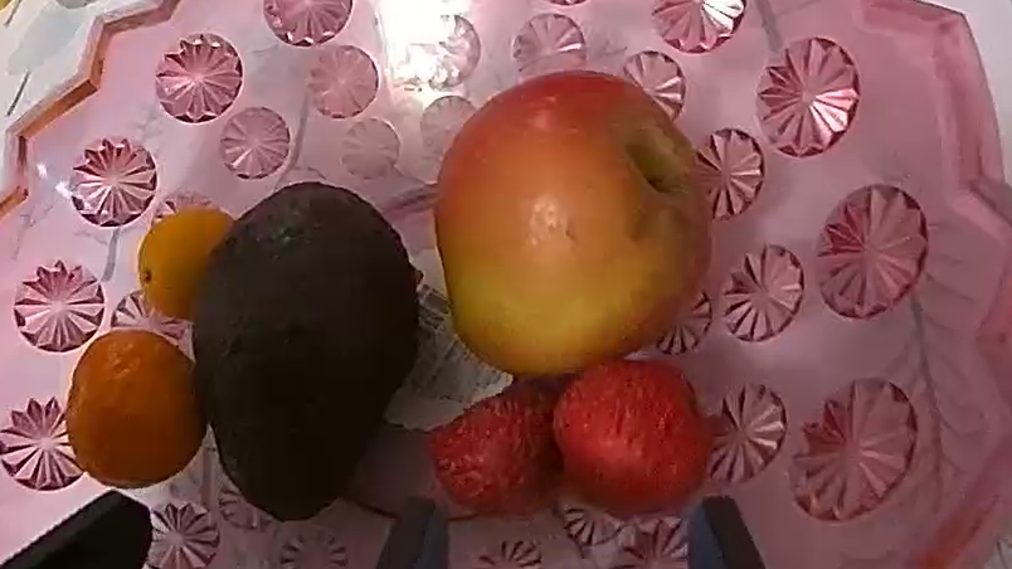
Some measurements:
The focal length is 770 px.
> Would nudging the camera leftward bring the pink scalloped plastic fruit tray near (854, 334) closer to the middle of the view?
No
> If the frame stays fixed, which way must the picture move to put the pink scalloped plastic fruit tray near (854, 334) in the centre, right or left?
Left
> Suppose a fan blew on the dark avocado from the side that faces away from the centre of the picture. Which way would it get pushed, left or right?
Right
